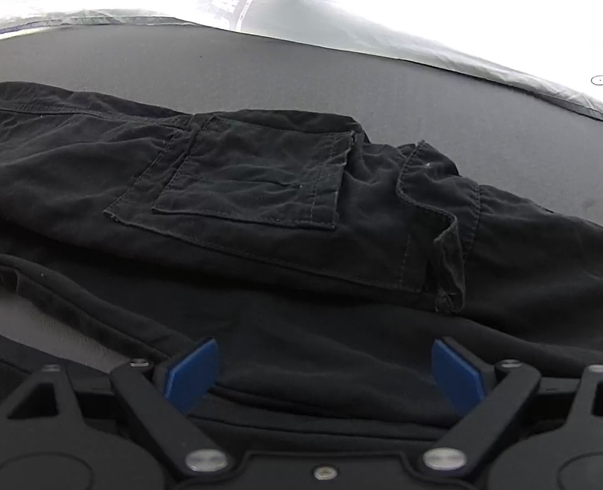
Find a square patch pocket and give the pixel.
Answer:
(260, 175)

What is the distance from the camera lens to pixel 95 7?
0.393 meters

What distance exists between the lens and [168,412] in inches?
2.75

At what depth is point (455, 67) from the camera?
382mm

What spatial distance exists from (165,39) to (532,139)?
0.419 m

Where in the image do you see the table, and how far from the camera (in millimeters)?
[374,82], 376 millimeters

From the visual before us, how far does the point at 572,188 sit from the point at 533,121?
91 millimetres

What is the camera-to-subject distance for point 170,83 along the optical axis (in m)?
0.360

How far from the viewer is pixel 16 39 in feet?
1.431

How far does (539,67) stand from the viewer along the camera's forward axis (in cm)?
34.8

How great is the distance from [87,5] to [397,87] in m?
0.399

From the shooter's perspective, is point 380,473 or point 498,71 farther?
point 498,71

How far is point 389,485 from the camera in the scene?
4.9 centimetres

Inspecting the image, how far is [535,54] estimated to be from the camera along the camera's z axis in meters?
0.336

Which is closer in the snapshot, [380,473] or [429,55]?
[380,473]

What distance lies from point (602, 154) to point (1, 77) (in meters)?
0.758

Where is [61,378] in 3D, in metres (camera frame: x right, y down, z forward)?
(-0.057, 0.031, 0.078)

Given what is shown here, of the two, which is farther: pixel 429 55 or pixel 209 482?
pixel 429 55

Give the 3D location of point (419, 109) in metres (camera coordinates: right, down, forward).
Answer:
(0.113, -0.131, 0.361)
